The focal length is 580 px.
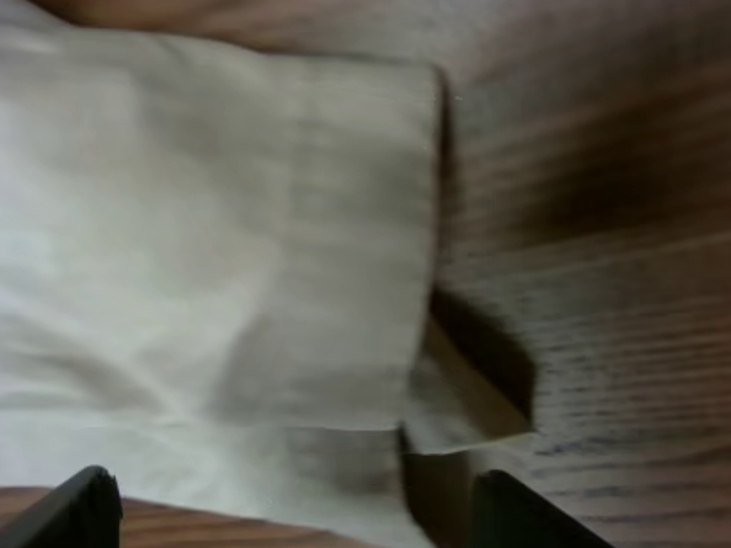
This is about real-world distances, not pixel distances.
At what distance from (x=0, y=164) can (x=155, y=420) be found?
0.290 feet

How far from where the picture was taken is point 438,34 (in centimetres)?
12.6

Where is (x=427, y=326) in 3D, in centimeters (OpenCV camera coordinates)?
(1.5, 1.3, 14.9)

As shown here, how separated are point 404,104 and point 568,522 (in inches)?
3.59

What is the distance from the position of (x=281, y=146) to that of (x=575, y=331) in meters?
0.082

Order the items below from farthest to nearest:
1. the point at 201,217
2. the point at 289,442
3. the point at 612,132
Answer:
the point at 289,442 > the point at 201,217 > the point at 612,132

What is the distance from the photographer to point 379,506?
16.6cm

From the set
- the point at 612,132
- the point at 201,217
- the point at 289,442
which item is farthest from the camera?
the point at 289,442

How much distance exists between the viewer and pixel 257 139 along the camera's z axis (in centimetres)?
14.0

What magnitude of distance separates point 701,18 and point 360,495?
5.42 inches

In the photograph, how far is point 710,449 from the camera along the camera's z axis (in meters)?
0.145

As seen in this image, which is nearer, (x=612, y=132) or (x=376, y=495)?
(x=612, y=132)

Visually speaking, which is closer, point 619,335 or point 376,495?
point 619,335

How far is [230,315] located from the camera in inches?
6.10

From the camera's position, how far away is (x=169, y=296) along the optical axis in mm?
156

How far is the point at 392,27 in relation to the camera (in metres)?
0.128

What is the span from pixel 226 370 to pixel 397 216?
66 millimetres

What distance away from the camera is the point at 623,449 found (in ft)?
0.490

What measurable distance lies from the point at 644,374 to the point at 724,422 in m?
0.020

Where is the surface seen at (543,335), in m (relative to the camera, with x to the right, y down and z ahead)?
(0.042, 0.015, 0.144)

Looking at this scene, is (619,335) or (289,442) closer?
(619,335)

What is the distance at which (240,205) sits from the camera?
0.145 meters

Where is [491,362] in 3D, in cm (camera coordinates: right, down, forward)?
(3.1, 2.2, 15.0)
